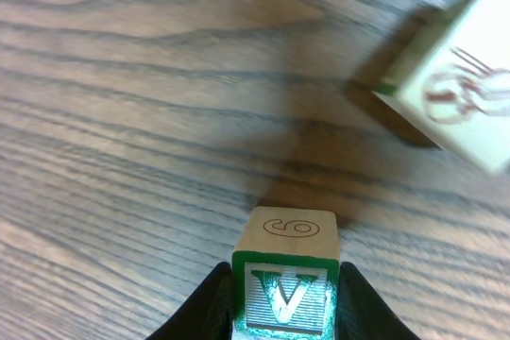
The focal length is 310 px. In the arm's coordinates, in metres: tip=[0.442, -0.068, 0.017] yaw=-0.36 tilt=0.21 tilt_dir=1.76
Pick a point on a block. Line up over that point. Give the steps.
Block: at (284, 282)
Spot straight below the gripper: (277, 279)
Offset right in the picture ≈ 0.003 m
Offset up in the picture ≈ 0.006 m
Picture right, in the arm's axes = (cos(yaw), sin(yaw)) = (cos(-0.36), sin(-0.36)) = (0.936, -0.352)
Picture up, in the arm's axes = (-sin(yaw), cos(yaw)) = (0.352, 0.936)
Move = offset right · picture right + offset up · picture up = 0.003 · (0.936, -0.352) + 0.006 · (0.352, 0.936) = (0.005, 0.005) m
Goal = tip + move = (0.442, -0.068) + (0.005, 0.005) = (0.447, -0.063) m
Length of the move = √(0.005² + 0.005²) = 0.007 m
Lined up to begin with (within 0.02 m)? 0.007 < 0.02, so yes
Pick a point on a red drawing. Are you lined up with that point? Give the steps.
Red drawing: at (473, 80)
Spot straight below the gripper: (277, 279)
Offset right in the picture ≈ 0.042 m
Offset up in the picture ≈ 0.060 m
Picture right, in the arm's axes = (cos(yaw), sin(yaw)) = (cos(-0.36), sin(-0.36)) = (0.936, -0.352)
Picture up, in the arm's axes = (-sin(yaw), cos(yaw)) = (0.352, 0.936)
Move = offset right · picture right + offset up · picture up = 0.042 · (0.936, -0.352) + 0.060 · (0.352, 0.936) = (0.060, 0.041) m
Goal = tip + move = (0.442, -0.068) + (0.060, 0.041) = (0.502, -0.027) m
Length of the move = √(0.060² + 0.041²) = 0.073 m
Lined up (within 0.02 m)? 0.073 ≥ 0.02, so no
